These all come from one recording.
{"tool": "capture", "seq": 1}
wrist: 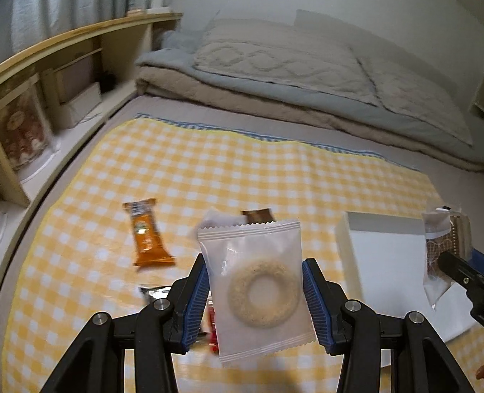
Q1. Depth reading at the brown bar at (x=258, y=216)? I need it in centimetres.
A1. 39.3

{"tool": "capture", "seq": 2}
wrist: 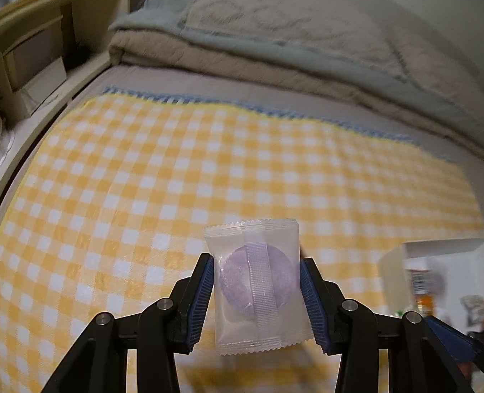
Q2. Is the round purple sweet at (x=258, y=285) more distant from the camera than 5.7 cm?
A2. Yes.

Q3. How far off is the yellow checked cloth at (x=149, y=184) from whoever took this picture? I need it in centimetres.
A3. 26.4

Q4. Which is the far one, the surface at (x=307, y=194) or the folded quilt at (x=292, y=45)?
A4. folded quilt at (x=292, y=45)

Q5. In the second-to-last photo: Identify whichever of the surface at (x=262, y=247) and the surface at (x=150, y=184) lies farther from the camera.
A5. surface at (x=150, y=184)

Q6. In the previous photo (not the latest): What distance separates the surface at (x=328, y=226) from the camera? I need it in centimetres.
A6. 39.3

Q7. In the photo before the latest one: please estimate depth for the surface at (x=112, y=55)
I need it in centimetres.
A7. 65.6

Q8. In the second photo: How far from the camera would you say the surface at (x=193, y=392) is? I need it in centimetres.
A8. 14.4

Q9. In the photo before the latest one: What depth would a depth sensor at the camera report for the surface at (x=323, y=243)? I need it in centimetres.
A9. 36.7

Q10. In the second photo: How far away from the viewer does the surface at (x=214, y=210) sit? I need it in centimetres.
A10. 26.1

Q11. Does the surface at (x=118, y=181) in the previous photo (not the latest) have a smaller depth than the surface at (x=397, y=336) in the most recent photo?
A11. No.

